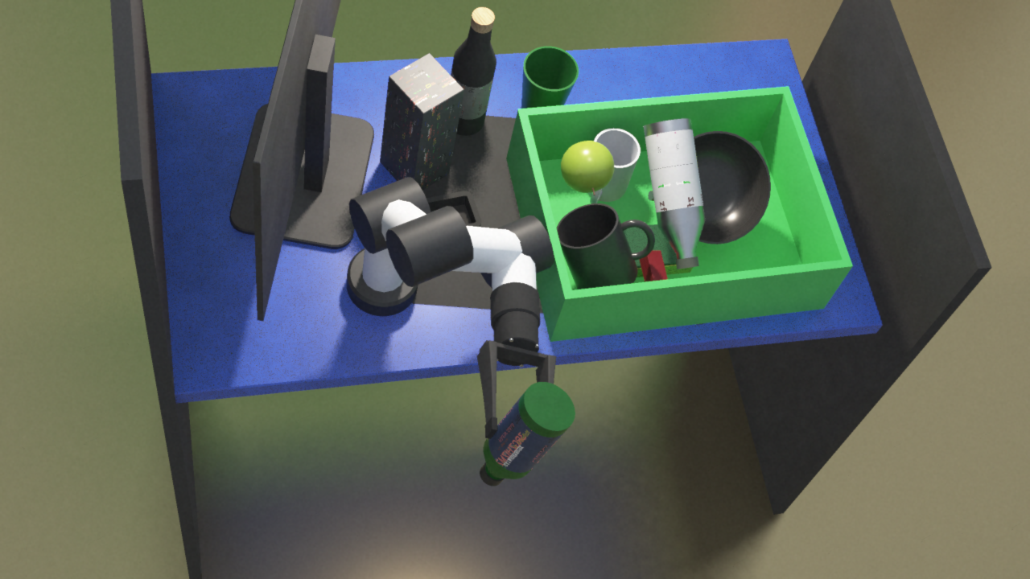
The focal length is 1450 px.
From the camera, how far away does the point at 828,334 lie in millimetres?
2044

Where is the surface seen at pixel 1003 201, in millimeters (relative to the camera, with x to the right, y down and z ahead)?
(1060, -191, 3149)

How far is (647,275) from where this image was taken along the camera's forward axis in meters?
1.971

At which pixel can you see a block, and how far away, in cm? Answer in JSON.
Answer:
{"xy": [653, 267], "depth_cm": 196.3}

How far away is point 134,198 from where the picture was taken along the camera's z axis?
142.4cm

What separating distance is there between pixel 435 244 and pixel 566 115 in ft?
1.346

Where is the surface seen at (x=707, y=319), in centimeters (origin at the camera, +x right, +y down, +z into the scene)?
(26.5, 4.2, 199.6)

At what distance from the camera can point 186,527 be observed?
223.4 cm

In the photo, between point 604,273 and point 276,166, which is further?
point 604,273

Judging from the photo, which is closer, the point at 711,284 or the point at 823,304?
the point at 711,284

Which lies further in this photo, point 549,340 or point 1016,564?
point 1016,564

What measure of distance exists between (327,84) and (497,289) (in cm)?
33.2

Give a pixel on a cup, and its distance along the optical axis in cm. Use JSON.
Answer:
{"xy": [548, 75], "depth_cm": 211.5}

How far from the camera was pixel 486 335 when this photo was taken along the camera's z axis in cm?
194.7

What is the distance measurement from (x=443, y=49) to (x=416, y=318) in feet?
4.323

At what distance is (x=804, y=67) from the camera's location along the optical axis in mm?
3256

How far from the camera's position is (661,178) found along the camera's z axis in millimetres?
1926

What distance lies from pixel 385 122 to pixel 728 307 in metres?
0.530

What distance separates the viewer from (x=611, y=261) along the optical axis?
6.268ft
